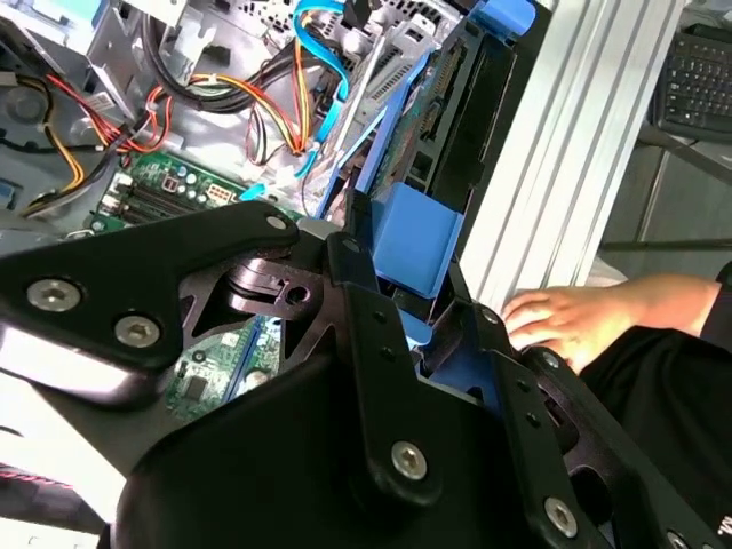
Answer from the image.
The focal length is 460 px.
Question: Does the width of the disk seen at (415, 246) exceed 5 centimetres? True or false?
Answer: False

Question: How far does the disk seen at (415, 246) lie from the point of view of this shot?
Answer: The camera is 0.142 metres from the disk seen at (415, 246).

